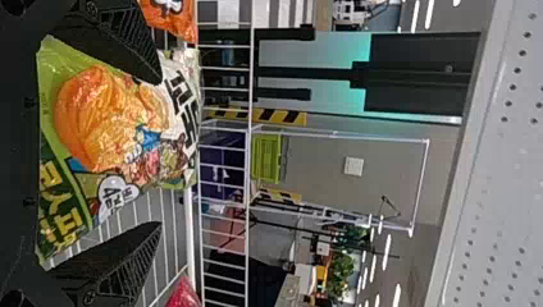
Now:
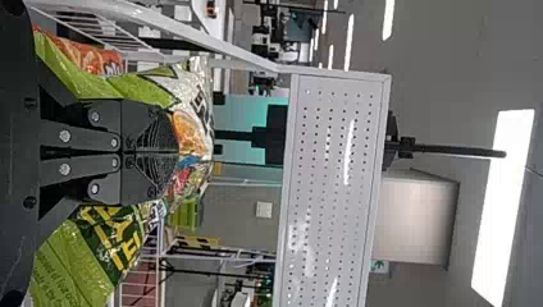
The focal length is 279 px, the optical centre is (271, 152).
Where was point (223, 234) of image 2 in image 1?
[306, 191]
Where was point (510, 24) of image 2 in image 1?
out of view
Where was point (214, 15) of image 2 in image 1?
out of view
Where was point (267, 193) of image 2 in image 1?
[358, 148]
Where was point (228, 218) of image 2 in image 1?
[313, 173]
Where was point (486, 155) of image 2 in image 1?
out of view
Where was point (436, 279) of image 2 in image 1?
out of view
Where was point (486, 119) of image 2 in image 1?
out of view
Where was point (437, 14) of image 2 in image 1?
out of view
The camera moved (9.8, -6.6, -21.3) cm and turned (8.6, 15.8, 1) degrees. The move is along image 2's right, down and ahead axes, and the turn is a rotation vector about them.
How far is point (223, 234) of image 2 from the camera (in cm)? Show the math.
In image 1: (306, 191)
Lens distortion: small
Without the rotation = (306, 191) rotated by (-8.6, -15.8, -1) degrees = (229, 235)
Parallax in x = 229 − 223 = 6 px, too small to triangulate
Depth ≈ 231.1 cm
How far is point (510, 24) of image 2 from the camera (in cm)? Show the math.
In image 1: out of view, so can't triangulate
Depth ≈ 188.5 cm
